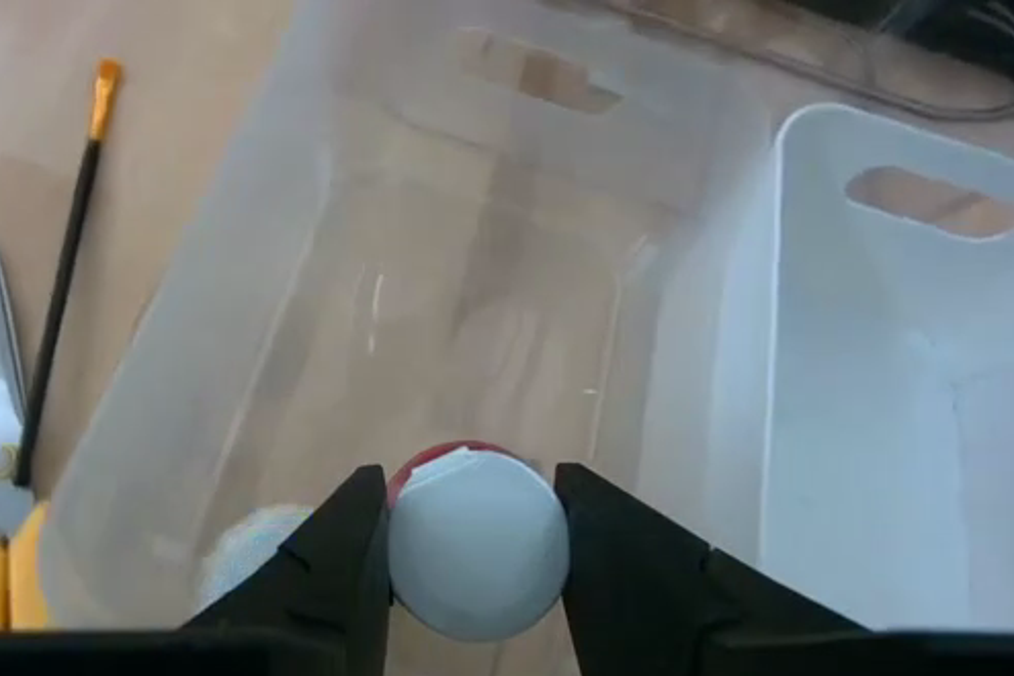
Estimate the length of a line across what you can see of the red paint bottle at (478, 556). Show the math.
True span ≈ 2.7 cm
Edge pixels: (478, 445), (478, 642)
Span in pixels = 642 - 445 = 197 px
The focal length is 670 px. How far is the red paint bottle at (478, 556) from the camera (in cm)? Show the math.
Distance = focal length · true span / span in pixels = 670 · 2.7 / 197 = 9.2 cm
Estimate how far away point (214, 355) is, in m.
0.23
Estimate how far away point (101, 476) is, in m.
0.21
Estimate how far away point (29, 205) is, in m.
0.24
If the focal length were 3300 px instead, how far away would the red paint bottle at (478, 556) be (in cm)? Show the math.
Distance = focal length · true span / span in pixels = 3300 · 2.7 / 197 = 45.2 cm
